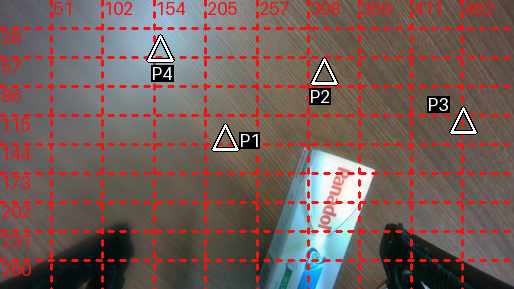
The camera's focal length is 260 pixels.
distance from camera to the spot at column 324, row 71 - 0.207 m.
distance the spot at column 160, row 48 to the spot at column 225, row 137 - 0.078 m.
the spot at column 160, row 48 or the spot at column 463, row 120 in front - The spot at column 160, row 48.
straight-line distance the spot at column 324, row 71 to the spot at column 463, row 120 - 0.142 m.
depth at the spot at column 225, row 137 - 0.197 m.
